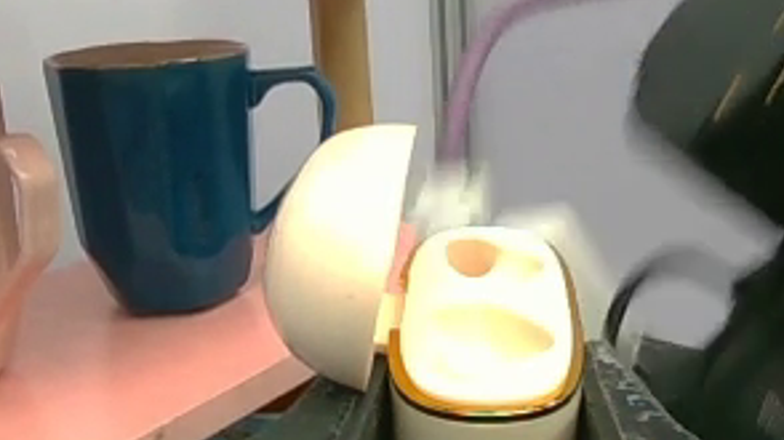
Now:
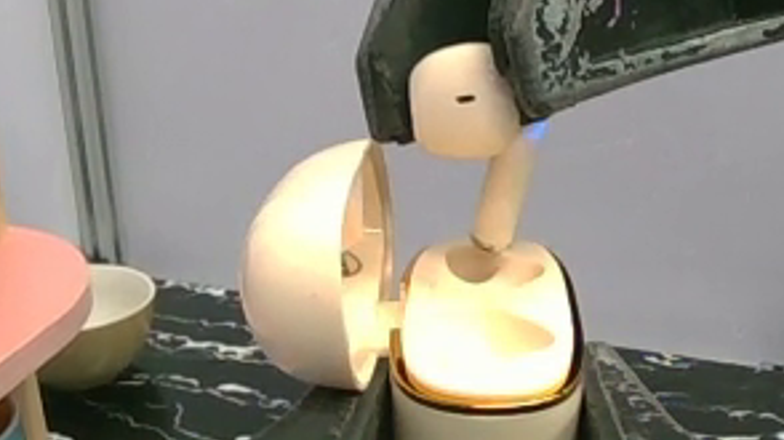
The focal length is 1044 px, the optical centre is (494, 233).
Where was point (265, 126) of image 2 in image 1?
[617, 164]
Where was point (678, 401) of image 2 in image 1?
out of view
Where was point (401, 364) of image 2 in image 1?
moved
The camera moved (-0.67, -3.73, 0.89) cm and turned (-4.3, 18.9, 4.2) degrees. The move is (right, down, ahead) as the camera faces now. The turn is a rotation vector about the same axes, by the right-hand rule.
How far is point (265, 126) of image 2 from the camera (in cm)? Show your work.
Same point in image 1: (617, 164)
Lens distortion: small
With the camera's turn undone = (617, 164) rotated by (4.3, -18.9, -4.2) degrees = (260, 86)
Shift in y = 86 - 126 = -40 px
Pixels from centre = 86 - 233 = -147 px
Depth = (focal length * move down - pixels from centre * move ahead) / shift = (1044 * (-3.73) - (-147) * 0.89) / (-40) = (-3894.12 - (-130.83)) / (-40) = -3763.29 / (-40) = 94.1 cm
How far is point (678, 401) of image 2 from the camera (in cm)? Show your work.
Same point in image 1: out of view, so can't triangulate
Depth ≈ 75.2 cm
